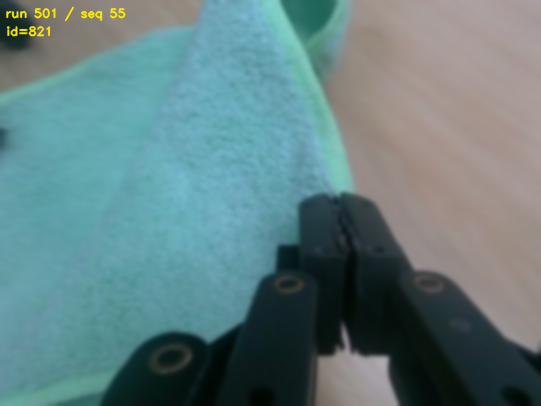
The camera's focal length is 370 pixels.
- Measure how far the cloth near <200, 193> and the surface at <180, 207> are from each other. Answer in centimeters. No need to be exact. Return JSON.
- {"answer_cm": 1}
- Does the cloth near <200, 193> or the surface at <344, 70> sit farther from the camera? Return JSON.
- {"answer": "surface at <344, 70>"}
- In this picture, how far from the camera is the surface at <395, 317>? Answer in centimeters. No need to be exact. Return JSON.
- {"answer_cm": 7}
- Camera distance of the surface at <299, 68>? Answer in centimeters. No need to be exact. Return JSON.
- {"answer_cm": 16}
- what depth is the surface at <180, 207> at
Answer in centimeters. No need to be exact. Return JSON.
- {"answer_cm": 16}
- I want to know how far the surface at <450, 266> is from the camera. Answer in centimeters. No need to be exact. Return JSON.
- {"answer_cm": 15}
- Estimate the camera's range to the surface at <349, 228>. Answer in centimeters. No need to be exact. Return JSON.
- {"answer_cm": 9}
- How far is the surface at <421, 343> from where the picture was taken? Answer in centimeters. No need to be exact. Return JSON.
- {"answer_cm": 6}
